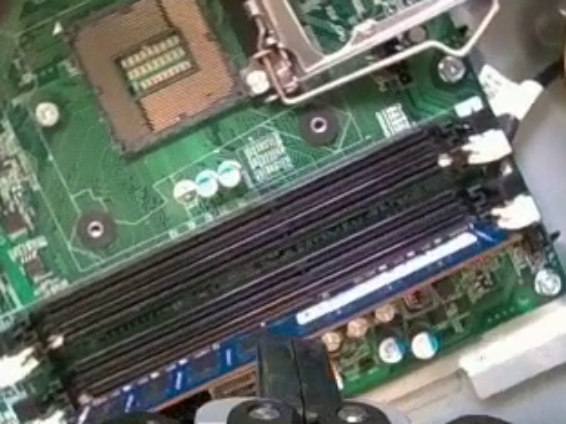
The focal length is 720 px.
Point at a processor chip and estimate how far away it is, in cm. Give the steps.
Pixel: (151, 55)
Endpoints: (124, 5), (184, 125)
Size in the image = √((184 − 124)² + (125 − 5)²) = 134 px
Actual size ≈ 4.0 cm
Depth = focal length × actual size ÷ size in the image = 720 × 4.0 ÷ 134 = 21.5 cm
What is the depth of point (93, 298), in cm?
21.4
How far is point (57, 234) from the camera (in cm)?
21.9
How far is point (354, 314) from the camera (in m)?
0.18
